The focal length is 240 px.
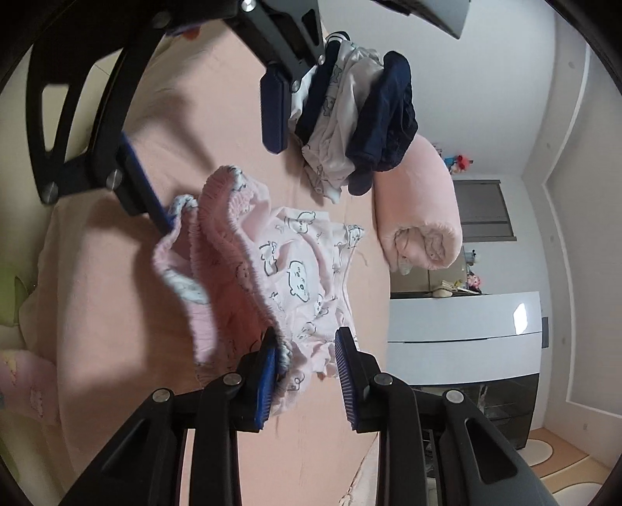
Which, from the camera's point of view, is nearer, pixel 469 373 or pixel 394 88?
pixel 394 88

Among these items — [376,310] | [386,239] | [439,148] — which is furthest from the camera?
[439,148]

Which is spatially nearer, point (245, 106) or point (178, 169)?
point (178, 169)

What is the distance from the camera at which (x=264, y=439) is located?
0.624 feet

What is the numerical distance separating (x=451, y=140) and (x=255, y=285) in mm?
2992

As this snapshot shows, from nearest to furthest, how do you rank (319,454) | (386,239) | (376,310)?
(319,454), (376,310), (386,239)

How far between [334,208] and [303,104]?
0.210 meters

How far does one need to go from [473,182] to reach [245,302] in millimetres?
3466

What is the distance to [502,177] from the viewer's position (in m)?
2.382

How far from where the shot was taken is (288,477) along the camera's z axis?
222 millimetres

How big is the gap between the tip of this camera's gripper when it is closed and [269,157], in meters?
0.185

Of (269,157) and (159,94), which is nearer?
(159,94)

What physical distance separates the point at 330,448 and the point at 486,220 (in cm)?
303.4

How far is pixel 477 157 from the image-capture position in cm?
224.6

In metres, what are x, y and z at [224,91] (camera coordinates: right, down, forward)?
(-0.073, -0.154, 0.154)

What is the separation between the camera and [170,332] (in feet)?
0.389

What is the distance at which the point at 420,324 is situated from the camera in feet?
6.258

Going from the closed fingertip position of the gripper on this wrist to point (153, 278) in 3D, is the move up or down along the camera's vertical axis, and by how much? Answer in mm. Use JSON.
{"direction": "up", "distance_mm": 34}

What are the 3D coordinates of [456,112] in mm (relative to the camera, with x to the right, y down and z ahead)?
(1493, -1647, 1744)

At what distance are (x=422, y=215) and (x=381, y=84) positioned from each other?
71.4 centimetres

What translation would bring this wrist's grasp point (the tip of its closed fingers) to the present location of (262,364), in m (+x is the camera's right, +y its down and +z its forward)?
(-0.020, -0.002, -0.043)

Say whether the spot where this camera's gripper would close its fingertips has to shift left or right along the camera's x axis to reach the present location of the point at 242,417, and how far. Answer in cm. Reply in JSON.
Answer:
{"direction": "left", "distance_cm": 2.2}

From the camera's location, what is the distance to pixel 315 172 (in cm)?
31.5

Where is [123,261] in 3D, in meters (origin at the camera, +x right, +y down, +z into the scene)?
(-0.093, -0.006, 0.093)

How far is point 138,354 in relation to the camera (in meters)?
0.097

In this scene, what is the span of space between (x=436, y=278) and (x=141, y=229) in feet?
7.405

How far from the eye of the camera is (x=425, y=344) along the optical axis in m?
1.842
